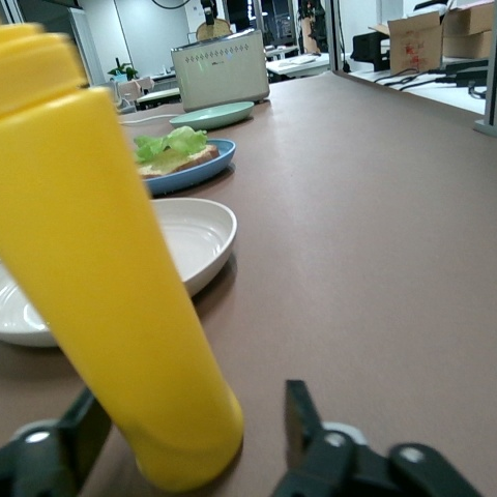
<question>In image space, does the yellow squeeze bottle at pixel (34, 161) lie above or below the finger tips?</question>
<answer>The yellow squeeze bottle at pixel (34, 161) appears above the finger tips in the frame.</answer>
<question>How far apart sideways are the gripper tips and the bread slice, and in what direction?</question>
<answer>Around 61 millimeters to the left.</answer>
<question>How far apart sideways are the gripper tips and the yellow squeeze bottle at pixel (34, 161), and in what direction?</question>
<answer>Around 30 millimeters to the left.</answer>
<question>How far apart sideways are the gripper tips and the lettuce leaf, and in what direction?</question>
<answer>Around 43 millimeters to the left.</answer>
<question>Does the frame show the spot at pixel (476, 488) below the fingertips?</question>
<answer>Yes.</answer>
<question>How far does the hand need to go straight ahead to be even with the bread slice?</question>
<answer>387 millimeters.</answer>
